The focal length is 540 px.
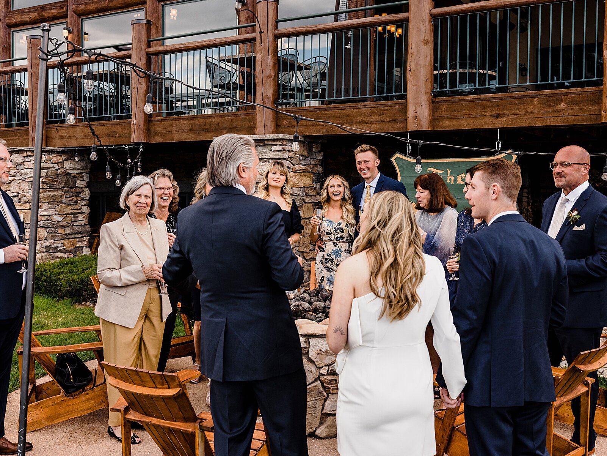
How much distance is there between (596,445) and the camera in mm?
3911

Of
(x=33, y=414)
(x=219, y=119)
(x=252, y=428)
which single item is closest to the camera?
(x=252, y=428)

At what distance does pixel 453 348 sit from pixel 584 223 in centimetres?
169

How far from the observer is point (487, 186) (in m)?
2.65

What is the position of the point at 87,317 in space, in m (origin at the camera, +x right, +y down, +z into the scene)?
(-3.03, 1.26, 7.57)

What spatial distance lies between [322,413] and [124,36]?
10.8m

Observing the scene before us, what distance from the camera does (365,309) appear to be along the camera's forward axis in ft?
7.89

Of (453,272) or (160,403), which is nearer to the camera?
(160,403)

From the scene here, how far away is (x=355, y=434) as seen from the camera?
8.18ft

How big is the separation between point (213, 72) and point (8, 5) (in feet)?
25.7

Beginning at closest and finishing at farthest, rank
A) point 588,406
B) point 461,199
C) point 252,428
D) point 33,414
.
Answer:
point 252,428 < point 588,406 < point 33,414 < point 461,199

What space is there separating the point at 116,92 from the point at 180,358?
5.95 meters

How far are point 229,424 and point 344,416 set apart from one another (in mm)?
580

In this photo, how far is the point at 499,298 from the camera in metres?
2.50

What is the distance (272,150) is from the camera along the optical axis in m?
7.50

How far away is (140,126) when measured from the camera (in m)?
8.66

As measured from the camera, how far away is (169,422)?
2.92 meters

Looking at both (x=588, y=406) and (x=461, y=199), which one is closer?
(x=588, y=406)

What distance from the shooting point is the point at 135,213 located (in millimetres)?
3973

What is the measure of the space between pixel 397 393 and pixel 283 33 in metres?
6.04

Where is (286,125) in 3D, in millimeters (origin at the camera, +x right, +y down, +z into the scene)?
(-246, -1438, 7607)

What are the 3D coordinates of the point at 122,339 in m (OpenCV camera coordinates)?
(-1.30, 0.80, 3.87)

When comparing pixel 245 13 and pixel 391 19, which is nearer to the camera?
pixel 391 19
